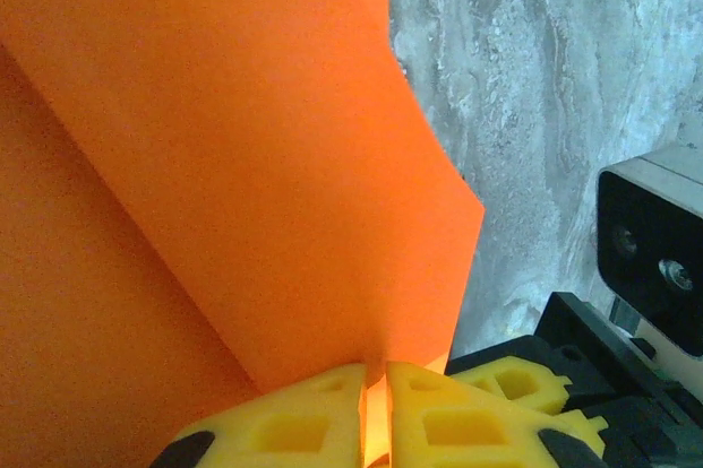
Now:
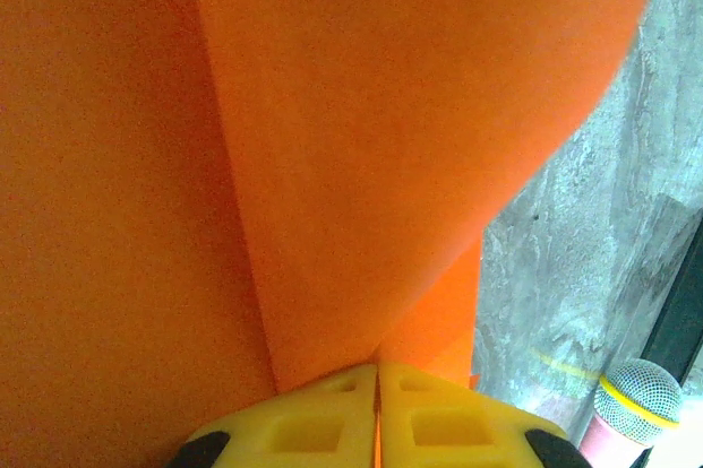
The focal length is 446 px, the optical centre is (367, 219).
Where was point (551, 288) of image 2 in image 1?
[493, 251]
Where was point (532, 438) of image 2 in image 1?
on the gripper
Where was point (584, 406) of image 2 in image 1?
hidden
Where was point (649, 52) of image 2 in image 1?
[558, 18]
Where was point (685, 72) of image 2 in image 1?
[602, 40]
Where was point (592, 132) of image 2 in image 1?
[510, 95]
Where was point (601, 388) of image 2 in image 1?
hidden
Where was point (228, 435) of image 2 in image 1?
on the gripper
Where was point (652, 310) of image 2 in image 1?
hidden
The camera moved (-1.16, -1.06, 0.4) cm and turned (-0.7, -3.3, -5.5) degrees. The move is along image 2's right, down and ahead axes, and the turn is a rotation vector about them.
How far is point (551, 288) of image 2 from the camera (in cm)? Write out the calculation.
Match in image 1: (493, 251)
Lens distortion: small
Corrected for the turn = (493, 251) rotated by (0.7, 3.3, 5.5) degrees = (518, 259)
Shift in x = 518 − 551 = -33 px
Pixels from centre = 518 − 367 = 151 px
Depth = (focal length × move right − pixels from centre × move ahead) ÷ shift = (446 × (-1.16) − 151 × 0.4) ÷ (-33) = (-517.36 − 60.4) ÷ (-33) = -577.76 ÷ (-33) = 17.5 cm
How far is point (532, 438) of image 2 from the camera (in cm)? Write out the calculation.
Match in image 1: it moves with the camera, so can't triangulate
Depth ≈ 6.1 cm
